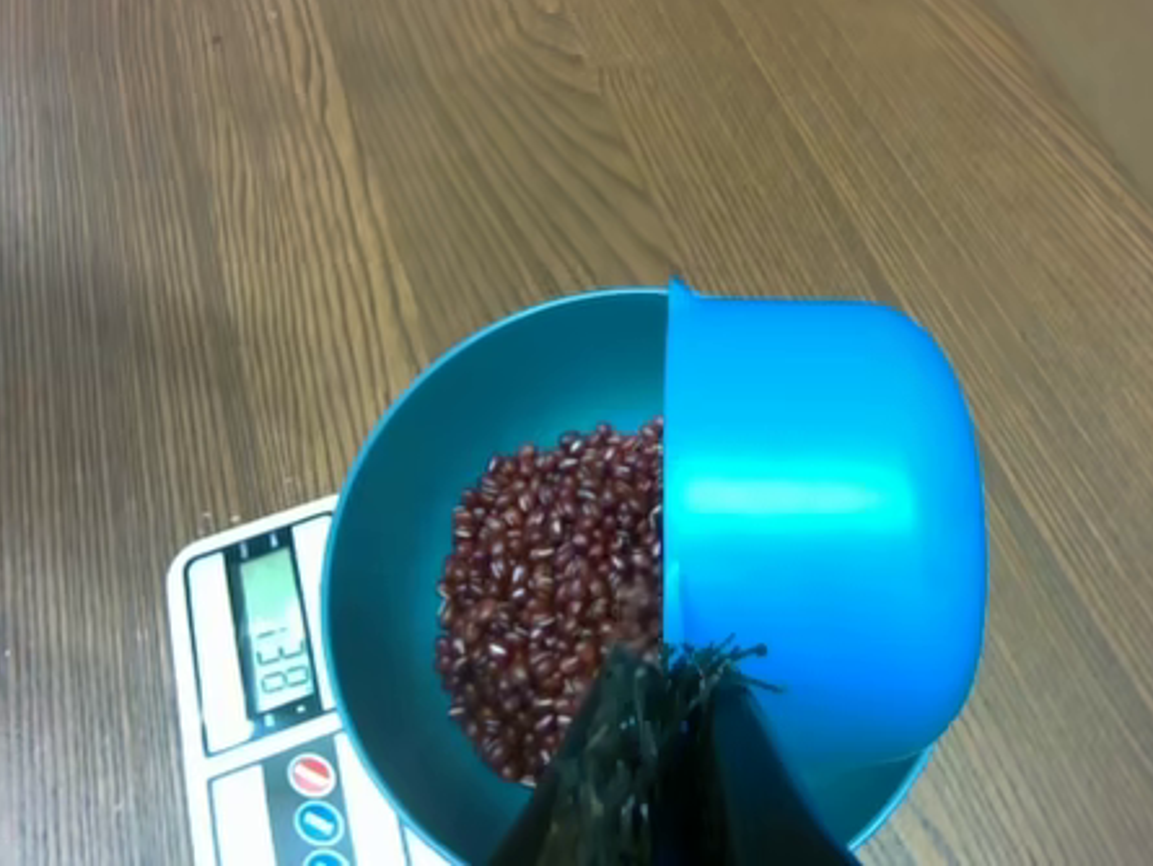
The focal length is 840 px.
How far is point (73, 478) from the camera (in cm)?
31.5
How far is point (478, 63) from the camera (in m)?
0.436
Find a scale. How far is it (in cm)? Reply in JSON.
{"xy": [288, 810], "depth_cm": 25.9}
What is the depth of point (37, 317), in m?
0.343
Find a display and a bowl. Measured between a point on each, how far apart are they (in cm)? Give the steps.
Display: pixel (270, 597), depth ~ 28.8 cm
Bowl: pixel (558, 372), depth ~ 27.5 cm
Gap in the image plane ~ 12.8 cm
Depth gap = 28.8 - 27.5 = 1.3 cm
Distance = sqrt(gap in the image plane**2 + depth gap**2) = sqrt(12.8**2 + 1.3**2) = 12.9 cm
